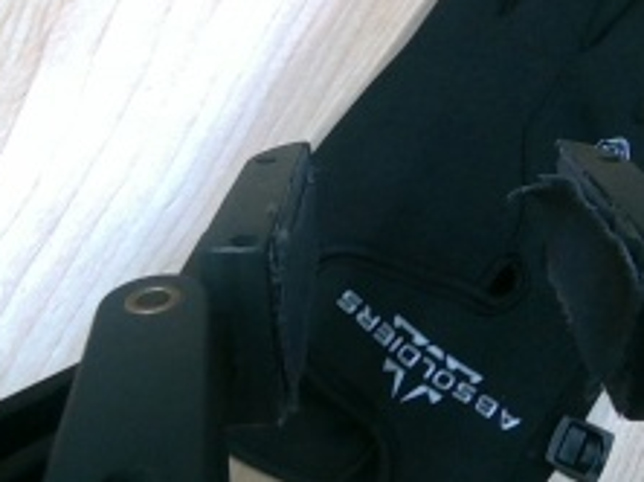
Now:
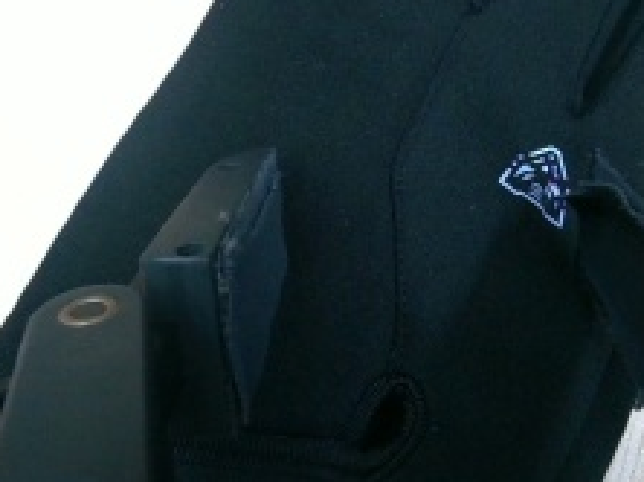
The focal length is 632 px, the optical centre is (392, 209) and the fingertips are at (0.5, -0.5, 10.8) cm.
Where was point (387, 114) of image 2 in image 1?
[524, 103]
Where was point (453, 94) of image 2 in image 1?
[566, 97]
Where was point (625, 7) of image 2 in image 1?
out of view
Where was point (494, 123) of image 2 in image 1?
[588, 118]
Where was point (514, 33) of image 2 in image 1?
[603, 68]
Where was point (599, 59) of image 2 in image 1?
out of view
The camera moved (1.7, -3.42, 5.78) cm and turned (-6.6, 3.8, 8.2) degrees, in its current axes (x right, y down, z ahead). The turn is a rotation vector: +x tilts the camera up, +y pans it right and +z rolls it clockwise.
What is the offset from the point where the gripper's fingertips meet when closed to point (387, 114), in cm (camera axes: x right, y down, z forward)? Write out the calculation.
Same point in image 1: (524, 103)
Lens distortion: small
Corrected for the turn = (524, 103) rotated by (6.6, -3.8, -8.2) degrees = (462, 13)
Shift in y = 13 - 114 = -101 px
Pixels from centre = 13 - 209 = -196 px
Depth = (focal length * move down - pixels from centre * move ahead) / shift = (632 * (-3.42) - (-196) * 5.78) / (-101) = (-2161.44 - (-1132.88)) / (-101) = -1028.56 / (-101) = 10.2 cm
Right of the camera = (x - centre x) * depth / focal length = (387 - 392) * 10.2 / 632 = -0.1 cm
Down from the camera = (y - centre y) * depth / focal length = (114 - 209) * 10.2 / 632 = -1.5 cm
Offset = (right, down, depth) - fingertips = (-0.1, -1.5, 10.2) - (0.5, -0.5, 10.8) = (-0.6, -1.0, -0.6) cm
Between the fingers? maybe
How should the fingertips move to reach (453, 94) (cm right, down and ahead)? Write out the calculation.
Same point in image 1: (566, 97)
Lens distortion: small
Corrected for the turn = (566, 97) rotated by (6.6, -3.8, -8.2) degrees = (503, 1)
Shift in y = 1 - 94 = -93 px
Pixels from centre = 1 - 209 = -208 px
Depth = (focal length * move down - pixels from centre * move ahead) / shift = (632 * (-3.42) - (-208) * 5.78) / (-93) = (-2161.44 - (-1202.24)) / (-93) = -959.2 / (-93) = 10.3 cm
Right of the camera = (x - centre x) * depth / focal length = (453 - 392) * 10.3 / 632 = 1.0 cm
Down from the camera = (y - centre y) * depth / focal length = (94 - 209) * 10.3 / 632 = -1.9 cm
Offset = (right, down, depth) - fingertips = (1.0, -1.9, 10.3) - (0.5, -0.5, 10.8) = (0.5, -1.4, -0.5) cm
Between the fingers? maybe
